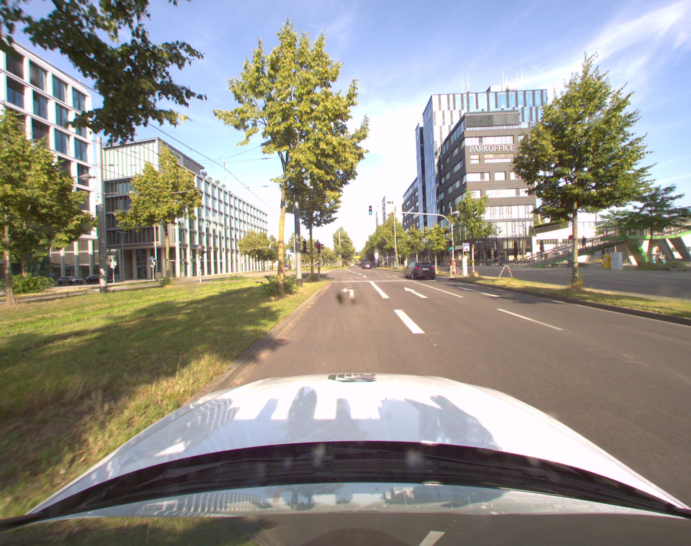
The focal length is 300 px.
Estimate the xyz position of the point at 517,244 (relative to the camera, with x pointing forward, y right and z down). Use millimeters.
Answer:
(55256, 32583, -5280)

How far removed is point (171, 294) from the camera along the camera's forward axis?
16.2m

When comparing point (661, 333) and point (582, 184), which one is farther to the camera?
point (582, 184)

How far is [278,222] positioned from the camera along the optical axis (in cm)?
1237

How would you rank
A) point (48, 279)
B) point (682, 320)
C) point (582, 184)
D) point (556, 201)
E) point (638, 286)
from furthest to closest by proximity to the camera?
point (48, 279) → point (638, 286) → point (556, 201) → point (582, 184) → point (682, 320)

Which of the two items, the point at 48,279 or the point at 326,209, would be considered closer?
the point at 326,209

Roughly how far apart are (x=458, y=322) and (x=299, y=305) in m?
4.78

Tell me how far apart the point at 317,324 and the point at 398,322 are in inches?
78.4

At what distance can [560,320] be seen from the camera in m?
7.29

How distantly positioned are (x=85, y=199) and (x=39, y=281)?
15110 mm

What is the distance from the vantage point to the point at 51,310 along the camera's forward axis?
37.6 ft

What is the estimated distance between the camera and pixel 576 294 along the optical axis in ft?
34.7

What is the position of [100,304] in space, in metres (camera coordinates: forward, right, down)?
(12.62, -10.31, 1.31)

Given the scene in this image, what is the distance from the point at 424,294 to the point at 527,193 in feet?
21.0

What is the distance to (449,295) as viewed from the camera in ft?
42.1

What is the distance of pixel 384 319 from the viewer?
7.77m

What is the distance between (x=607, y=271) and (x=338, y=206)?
2230 centimetres

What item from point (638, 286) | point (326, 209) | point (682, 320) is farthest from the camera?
point (326, 209)

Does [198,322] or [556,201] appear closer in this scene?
[198,322]

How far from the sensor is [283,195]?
1262 centimetres

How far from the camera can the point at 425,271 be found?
22.3 meters

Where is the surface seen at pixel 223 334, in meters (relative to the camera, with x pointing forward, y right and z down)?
(5.79, -2.35, 1.16)

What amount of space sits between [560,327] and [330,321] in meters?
5.22
